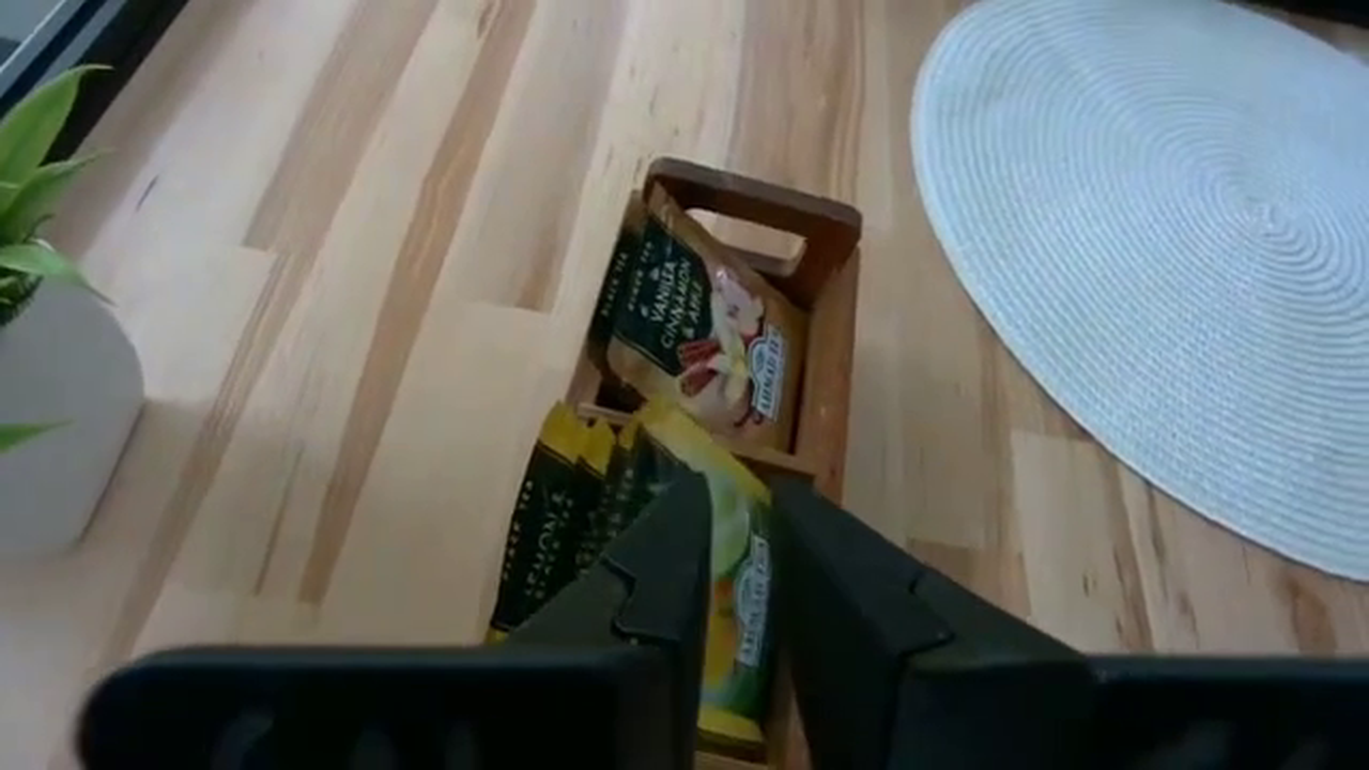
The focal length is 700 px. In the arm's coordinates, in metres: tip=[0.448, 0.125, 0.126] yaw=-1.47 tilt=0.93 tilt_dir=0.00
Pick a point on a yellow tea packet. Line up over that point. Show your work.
Yellow tea packet: at (572, 533)
Spot straight below the gripper: (677, 664)
Error right in the picture: about -0.031 m
Error up in the picture: about 0.015 m
Picture right, in the arm's axes = (cos(yaw), sin(yaw)) = (cos(-1.47), sin(-1.47)) = (0.101, -0.995)
Picture up, in the arm's axes = (-sin(yaw), cos(yaw)) = (0.995, 0.101)
Move = error right * picture right + error up * picture up = -0.031 * (0.101, -0.995) + 0.015 * (0.995, 0.101) = (0.012, 0.032) m
New position = tip + move = (0.448, 0.125) + (0.012, 0.032) = (0.460, 0.157) m
Distance to move = sqrt(0.012^2 + 0.032^2) = 0.034 m
Lined up already (within 0.02 m)? 0.034 >= 0.02, so no
